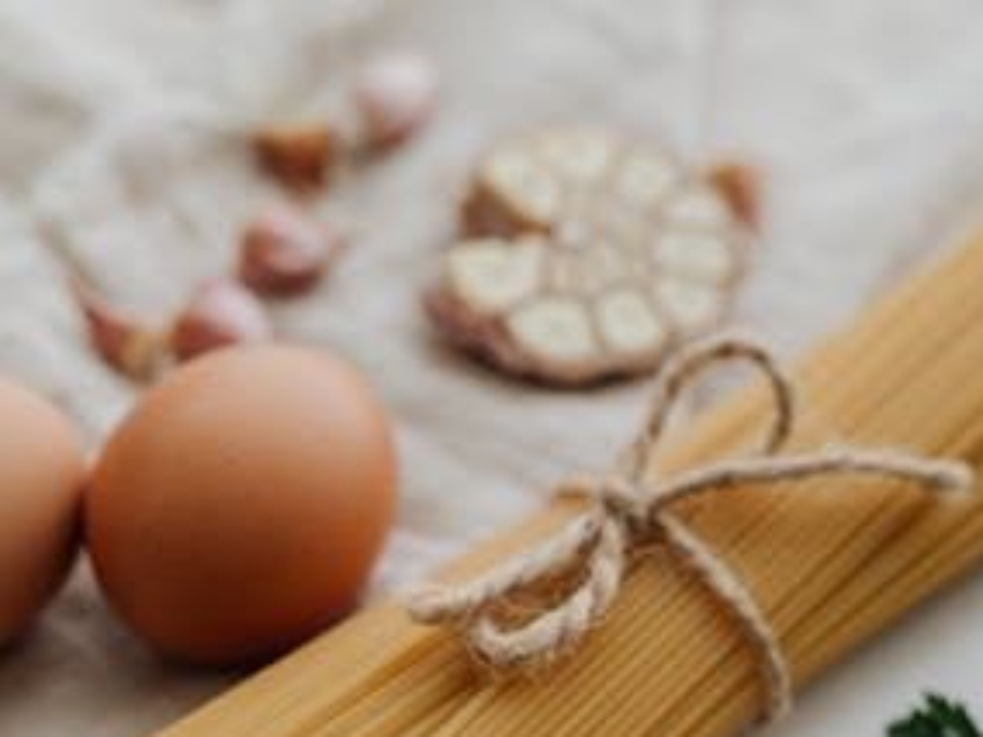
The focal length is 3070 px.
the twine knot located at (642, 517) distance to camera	45 cm
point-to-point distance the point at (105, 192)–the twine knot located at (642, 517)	14 cm
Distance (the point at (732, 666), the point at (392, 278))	12 cm
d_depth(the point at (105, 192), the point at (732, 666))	8 cm
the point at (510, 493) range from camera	50 cm
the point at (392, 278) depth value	54 cm
